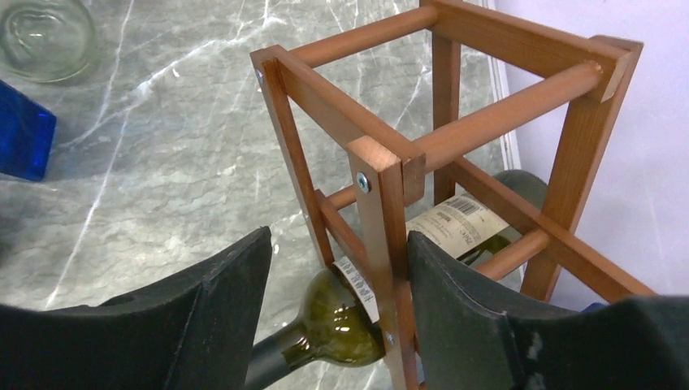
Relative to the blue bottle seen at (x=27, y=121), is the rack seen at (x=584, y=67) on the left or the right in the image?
right
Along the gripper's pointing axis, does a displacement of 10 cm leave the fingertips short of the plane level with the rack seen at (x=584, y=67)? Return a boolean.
false
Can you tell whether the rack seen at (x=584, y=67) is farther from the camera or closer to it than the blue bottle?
closer
